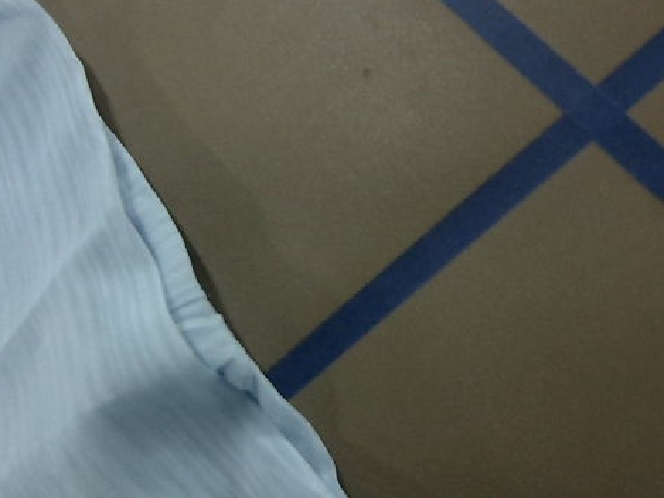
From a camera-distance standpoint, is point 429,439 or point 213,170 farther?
point 213,170

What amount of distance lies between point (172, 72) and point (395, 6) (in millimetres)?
74

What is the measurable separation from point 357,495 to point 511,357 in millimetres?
53

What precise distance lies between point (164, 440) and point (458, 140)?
0.370ft

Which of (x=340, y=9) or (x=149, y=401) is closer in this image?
(x=149, y=401)

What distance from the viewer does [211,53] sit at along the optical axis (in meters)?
0.203

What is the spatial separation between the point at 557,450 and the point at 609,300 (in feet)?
0.123

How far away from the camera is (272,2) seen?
200 millimetres

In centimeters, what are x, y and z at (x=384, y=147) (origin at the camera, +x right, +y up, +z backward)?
(1.5, 2.8, -18.2)

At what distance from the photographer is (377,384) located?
0.172 meters

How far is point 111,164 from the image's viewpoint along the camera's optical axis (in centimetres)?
19.2

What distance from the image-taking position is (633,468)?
0.502 ft

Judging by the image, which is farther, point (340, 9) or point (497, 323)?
point (340, 9)

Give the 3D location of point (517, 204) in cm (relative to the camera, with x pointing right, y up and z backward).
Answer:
(4.7, 1.1, -16.9)

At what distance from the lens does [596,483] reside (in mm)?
155

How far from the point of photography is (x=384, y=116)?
0.184 meters

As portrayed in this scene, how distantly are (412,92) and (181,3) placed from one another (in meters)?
0.085

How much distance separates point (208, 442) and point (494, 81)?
4.91 inches

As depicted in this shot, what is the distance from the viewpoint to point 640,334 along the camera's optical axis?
157 mm

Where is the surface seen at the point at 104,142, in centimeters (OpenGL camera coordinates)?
(-6.9, 3.3, -19.6)

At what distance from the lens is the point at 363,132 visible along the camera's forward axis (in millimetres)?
185
